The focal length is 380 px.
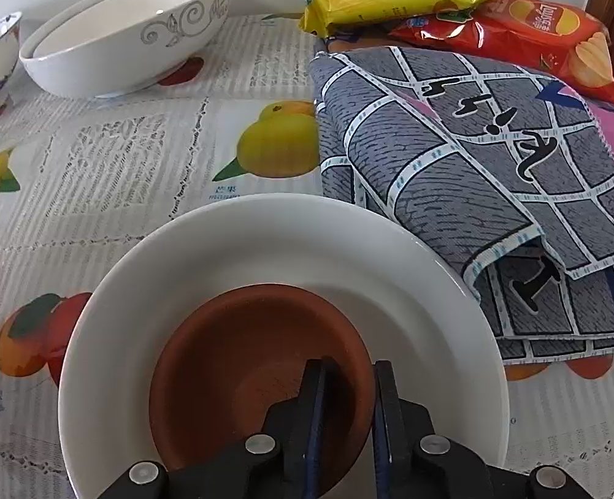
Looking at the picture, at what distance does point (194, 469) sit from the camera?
2.80 inches

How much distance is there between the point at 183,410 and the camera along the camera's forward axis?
0.353 feet

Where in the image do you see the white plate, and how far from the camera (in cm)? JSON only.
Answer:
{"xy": [233, 251], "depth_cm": 12.0}

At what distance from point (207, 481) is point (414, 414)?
0.053 m

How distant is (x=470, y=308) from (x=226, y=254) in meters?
0.076

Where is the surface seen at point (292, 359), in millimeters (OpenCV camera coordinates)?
(-5, 36, 121)

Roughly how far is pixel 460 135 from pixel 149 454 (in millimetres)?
189

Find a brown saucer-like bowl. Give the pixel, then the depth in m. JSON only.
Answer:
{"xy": [245, 349], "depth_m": 0.121}

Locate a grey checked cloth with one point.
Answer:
(527,202)

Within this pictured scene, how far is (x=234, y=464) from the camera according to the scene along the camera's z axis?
0.227 ft

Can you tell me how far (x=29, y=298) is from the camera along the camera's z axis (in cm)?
16.7

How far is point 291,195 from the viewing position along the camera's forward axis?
0.116 metres

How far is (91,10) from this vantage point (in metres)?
0.286

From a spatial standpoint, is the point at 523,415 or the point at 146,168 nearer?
the point at 523,415

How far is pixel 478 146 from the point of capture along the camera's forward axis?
172 millimetres

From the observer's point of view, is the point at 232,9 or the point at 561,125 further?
the point at 232,9

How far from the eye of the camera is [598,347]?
13.5 centimetres

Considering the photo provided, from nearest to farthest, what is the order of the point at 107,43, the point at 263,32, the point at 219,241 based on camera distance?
the point at 219,241 → the point at 107,43 → the point at 263,32

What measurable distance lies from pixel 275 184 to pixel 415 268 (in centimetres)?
11.5

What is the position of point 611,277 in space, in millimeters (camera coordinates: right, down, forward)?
(148, 11, 141)
